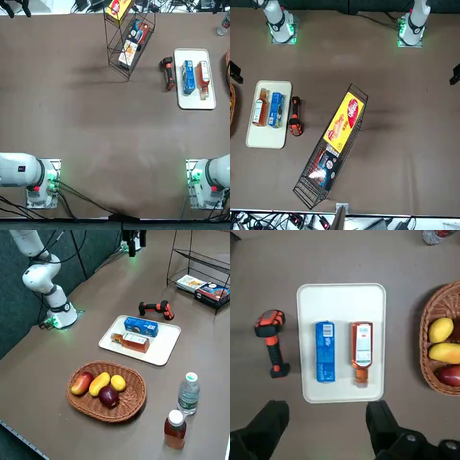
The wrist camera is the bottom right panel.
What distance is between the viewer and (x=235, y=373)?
0.582m

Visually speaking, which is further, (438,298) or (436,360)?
(436,360)

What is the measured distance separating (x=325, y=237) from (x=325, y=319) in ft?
0.759

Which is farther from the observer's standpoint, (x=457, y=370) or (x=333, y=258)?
(x=457, y=370)

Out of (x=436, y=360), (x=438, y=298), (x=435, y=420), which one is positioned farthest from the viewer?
(x=435, y=420)

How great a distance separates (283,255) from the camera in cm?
52.5

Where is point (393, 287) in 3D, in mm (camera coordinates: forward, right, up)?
(564, 145, 173)

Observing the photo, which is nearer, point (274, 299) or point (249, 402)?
point (274, 299)

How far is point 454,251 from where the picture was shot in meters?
0.557

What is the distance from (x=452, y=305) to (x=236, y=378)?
2.360ft

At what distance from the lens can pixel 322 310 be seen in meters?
0.562

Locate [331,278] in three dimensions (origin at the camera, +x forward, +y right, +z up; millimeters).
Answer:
(546, -39, 195)

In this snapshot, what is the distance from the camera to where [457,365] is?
60.4cm

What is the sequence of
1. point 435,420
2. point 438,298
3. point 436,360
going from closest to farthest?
point 438,298 < point 436,360 < point 435,420

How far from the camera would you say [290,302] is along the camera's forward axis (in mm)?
551

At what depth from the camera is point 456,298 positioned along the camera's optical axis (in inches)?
22.53

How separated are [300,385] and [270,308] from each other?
261mm

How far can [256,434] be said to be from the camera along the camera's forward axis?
96 millimetres

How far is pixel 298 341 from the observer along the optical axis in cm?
57.5

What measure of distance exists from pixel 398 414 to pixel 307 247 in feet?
2.008

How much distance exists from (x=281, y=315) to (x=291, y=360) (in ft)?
0.478

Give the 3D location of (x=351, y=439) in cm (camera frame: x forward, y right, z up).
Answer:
(65.3, 2.4, -33.7)

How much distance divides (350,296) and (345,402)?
34.5cm
